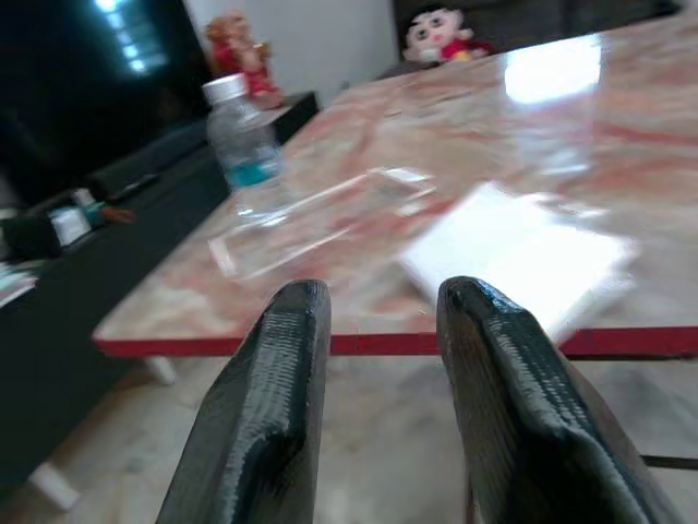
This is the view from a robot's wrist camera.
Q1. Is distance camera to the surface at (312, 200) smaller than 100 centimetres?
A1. yep

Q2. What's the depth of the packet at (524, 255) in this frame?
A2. Approximately 25.8 centimetres.

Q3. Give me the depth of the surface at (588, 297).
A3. That's 23.9 centimetres.

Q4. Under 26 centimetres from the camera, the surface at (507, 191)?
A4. nope

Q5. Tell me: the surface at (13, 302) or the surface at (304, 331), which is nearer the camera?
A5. the surface at (304, 331)

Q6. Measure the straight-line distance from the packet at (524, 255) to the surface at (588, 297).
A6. The distance is about 4.1 centimetres.

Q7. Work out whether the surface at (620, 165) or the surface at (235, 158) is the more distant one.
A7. The surface at (235, 158) is the more distant one.

